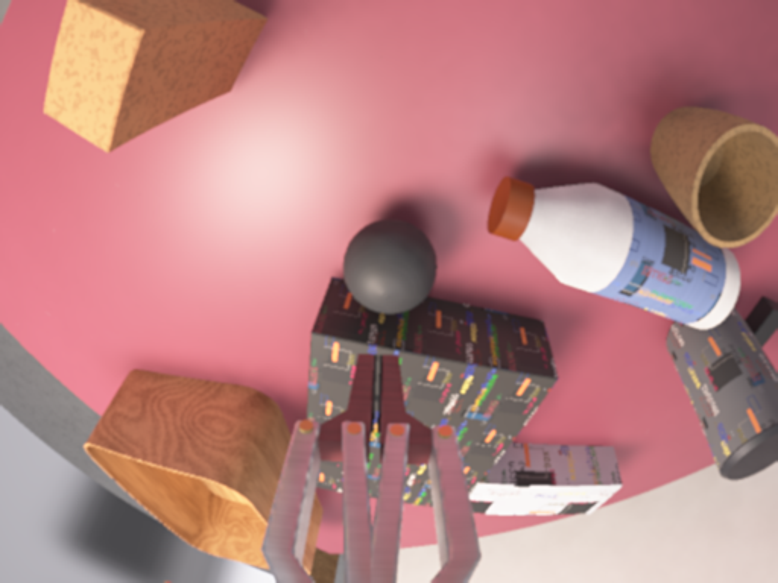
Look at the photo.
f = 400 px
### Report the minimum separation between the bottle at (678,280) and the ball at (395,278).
3.1 cm

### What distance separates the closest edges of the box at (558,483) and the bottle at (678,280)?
19.5 cm

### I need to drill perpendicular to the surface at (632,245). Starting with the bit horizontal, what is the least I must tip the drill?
60 deg

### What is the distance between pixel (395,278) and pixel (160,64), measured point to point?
14.0 cm

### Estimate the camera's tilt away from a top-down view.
38 deg

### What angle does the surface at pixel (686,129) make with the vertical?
7 deg

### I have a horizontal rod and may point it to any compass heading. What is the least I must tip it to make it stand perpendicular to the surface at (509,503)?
90 deg

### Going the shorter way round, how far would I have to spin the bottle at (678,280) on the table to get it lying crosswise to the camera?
14 deg

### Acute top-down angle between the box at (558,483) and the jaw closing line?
2 deg

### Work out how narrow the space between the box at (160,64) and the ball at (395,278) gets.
10.5 cm

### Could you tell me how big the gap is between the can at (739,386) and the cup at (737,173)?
8.7 cm

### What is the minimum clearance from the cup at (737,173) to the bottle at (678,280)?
0.8 cm

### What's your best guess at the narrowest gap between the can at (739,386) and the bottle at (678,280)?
2.3 cm

